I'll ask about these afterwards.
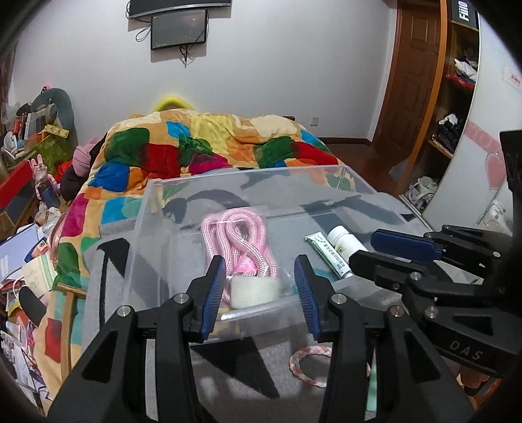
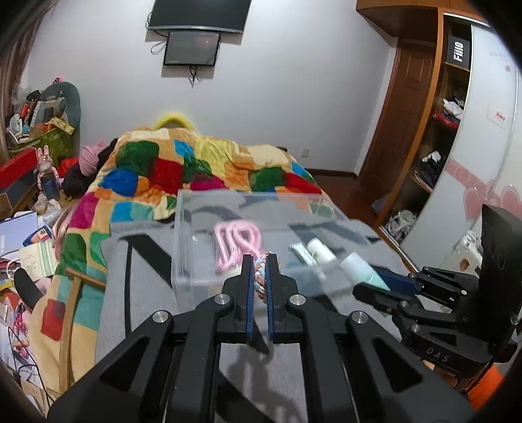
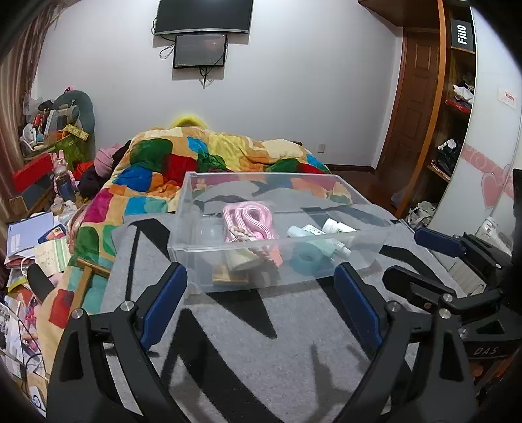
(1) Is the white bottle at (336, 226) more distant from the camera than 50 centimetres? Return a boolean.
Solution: false
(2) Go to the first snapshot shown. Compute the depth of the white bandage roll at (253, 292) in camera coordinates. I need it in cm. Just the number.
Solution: 12.8
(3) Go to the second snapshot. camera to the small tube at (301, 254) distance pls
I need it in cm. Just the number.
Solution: 30.3
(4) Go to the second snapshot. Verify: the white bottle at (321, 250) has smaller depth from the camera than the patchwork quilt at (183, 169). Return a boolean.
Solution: true
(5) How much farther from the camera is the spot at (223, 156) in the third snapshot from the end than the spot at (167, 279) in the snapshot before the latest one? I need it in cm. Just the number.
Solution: 46.3
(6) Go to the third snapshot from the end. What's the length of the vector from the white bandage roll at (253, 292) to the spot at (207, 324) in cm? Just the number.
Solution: 6.3
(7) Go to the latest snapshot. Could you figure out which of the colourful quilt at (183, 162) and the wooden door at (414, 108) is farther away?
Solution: wooden door
